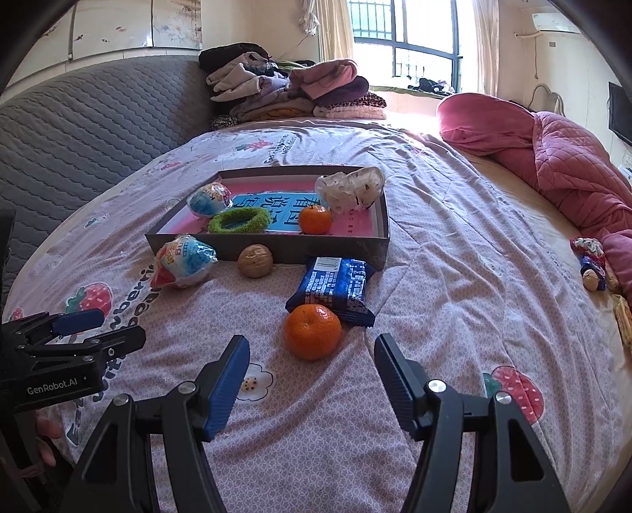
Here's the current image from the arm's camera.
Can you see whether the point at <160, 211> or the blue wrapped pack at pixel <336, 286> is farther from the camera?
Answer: The point at <160, 211>
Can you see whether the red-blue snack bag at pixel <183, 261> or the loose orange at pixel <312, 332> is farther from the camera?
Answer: The red-blue snack bag
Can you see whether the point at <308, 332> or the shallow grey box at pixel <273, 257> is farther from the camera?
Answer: The shallow grey box at pixel <273, 257>
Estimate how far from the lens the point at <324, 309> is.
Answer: Roughly 0.168 m
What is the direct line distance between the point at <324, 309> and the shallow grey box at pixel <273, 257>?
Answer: Roughly 0.102 m
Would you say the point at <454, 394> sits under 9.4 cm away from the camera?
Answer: Yes
